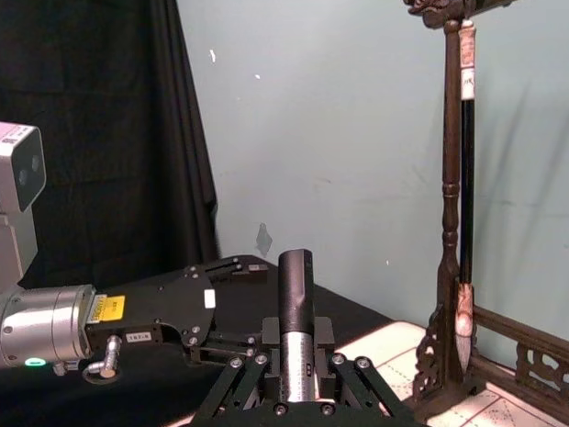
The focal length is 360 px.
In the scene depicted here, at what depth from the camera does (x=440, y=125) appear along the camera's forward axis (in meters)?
0.40

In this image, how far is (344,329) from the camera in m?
0.48

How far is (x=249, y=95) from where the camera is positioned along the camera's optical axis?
71.3cm

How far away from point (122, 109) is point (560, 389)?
0.91m

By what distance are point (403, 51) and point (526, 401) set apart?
364mm

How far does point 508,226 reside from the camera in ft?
1.17

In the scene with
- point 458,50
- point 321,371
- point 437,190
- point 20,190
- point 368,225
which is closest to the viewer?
point 321,371

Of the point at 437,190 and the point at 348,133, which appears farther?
the point at 348,133

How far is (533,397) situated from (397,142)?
293mm

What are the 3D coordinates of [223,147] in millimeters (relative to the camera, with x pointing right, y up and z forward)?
(-144, 156, 850)

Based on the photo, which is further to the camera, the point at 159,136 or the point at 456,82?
the point at 159,136

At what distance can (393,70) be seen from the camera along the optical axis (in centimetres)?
43.7

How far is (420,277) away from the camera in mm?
455

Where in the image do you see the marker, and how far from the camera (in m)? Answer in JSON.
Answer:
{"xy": [296, 297], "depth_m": 0.157}

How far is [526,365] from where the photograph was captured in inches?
10.34

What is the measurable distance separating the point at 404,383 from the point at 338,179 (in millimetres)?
294

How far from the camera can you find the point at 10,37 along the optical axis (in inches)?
27.58

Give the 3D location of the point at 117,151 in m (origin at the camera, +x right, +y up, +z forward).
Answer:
(-0.397, 0.148, 0.849)
